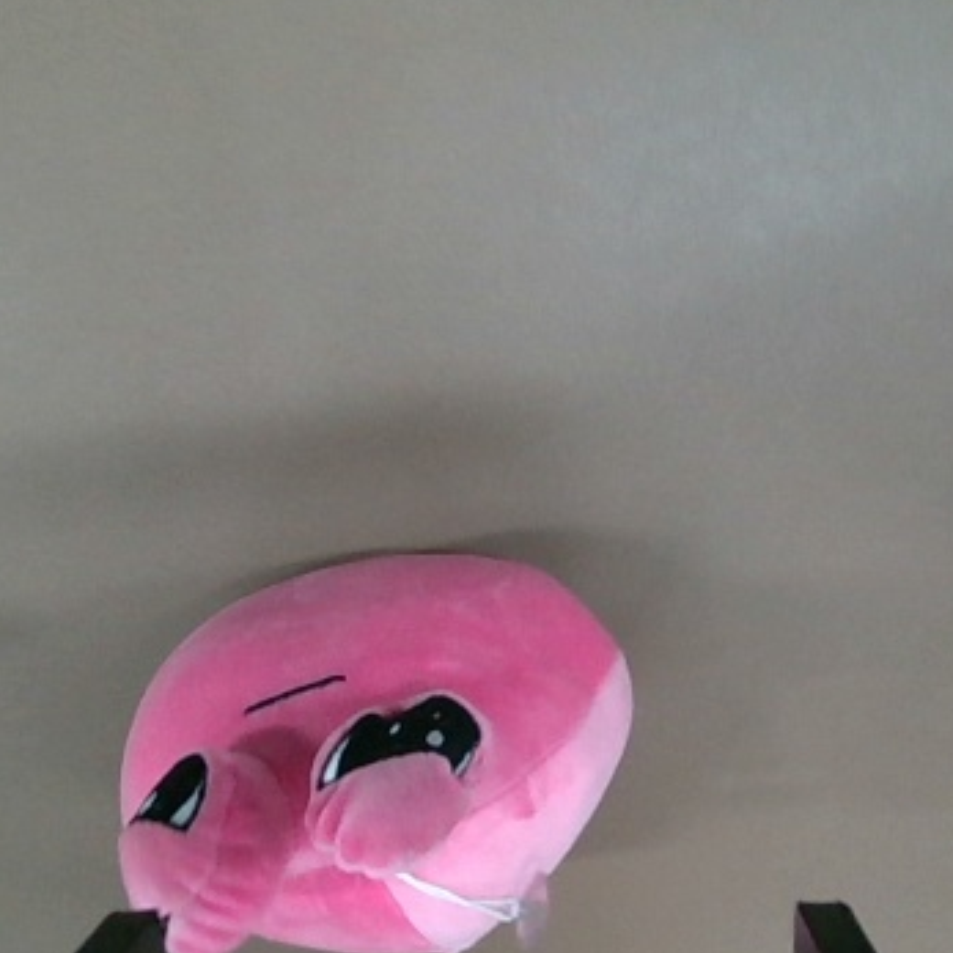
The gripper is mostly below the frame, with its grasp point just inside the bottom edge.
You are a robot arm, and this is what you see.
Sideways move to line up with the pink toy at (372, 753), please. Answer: Left: 3.7cm.
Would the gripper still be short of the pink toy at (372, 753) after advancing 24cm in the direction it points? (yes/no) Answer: No.
